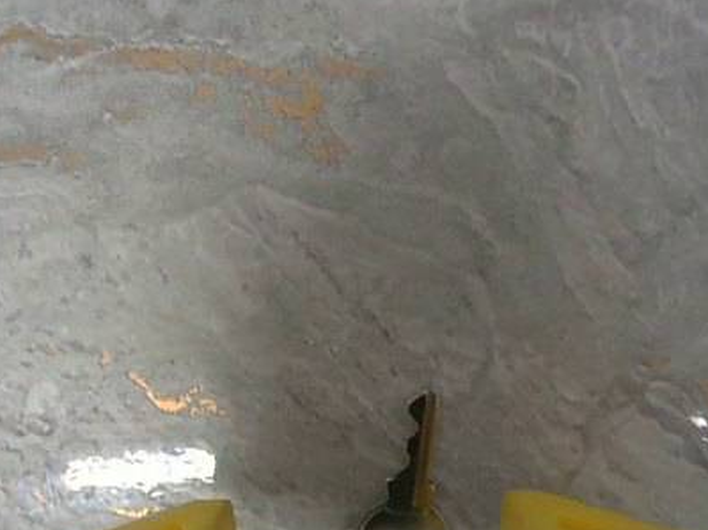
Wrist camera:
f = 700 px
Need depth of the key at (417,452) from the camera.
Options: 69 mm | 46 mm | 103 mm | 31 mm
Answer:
103 mm
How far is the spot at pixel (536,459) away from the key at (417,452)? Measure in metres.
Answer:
0.017 m
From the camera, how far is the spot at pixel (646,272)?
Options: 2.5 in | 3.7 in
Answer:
3.7 in
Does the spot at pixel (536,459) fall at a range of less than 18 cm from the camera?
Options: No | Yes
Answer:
Yes
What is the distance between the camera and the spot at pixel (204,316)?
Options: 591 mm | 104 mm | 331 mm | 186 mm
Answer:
104 mm
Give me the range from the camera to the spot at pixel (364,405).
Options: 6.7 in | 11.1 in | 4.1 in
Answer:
4.1 in
